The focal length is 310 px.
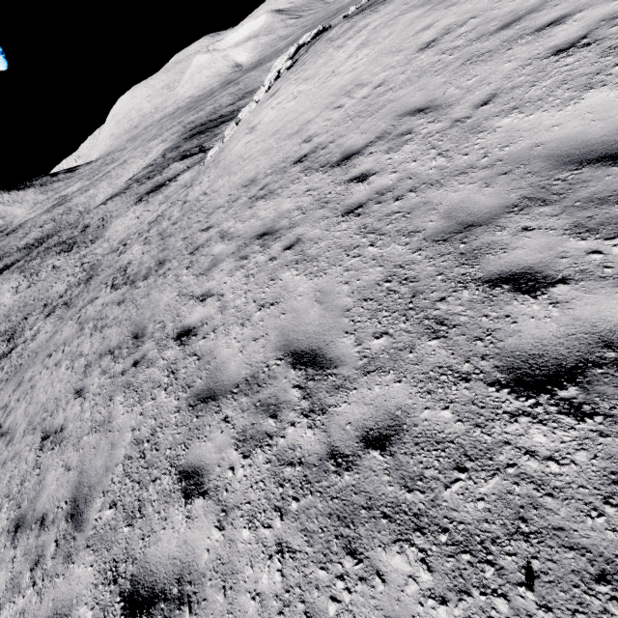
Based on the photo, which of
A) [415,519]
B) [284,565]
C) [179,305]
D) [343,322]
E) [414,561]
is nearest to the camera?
[414,561]

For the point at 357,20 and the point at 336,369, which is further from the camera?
the point at 357,20

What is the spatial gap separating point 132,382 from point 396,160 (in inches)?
263

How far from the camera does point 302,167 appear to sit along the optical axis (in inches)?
325

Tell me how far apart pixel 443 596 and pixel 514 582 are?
413mm

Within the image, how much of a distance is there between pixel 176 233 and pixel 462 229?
38.3 ft

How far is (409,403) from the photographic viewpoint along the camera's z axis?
9.08 ft

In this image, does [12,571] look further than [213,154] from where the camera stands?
No

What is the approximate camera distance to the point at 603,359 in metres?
2.24

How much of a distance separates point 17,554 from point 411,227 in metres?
7.58

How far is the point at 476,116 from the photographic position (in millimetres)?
5203

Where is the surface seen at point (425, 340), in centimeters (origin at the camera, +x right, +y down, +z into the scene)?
(117, 31, 310)

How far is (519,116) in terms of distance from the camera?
4617 millimetres

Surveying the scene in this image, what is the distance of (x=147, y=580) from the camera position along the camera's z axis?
3.07 meters

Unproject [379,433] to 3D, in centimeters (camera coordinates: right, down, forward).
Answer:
(63, 110, 273)

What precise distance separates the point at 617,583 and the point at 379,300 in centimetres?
276

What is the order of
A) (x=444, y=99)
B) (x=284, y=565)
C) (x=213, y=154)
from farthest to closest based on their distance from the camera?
(x=213, y=154), (x=444, y=99), (x=284, y=565)

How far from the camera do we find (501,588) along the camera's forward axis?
5.85 ft

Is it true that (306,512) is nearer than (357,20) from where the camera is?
Yes

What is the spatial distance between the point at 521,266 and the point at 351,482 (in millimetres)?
2626

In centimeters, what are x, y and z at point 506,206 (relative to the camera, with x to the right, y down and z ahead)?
(237, -123, 370)

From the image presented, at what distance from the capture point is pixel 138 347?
7.20 meters

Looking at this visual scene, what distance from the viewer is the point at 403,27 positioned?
30.7 ft
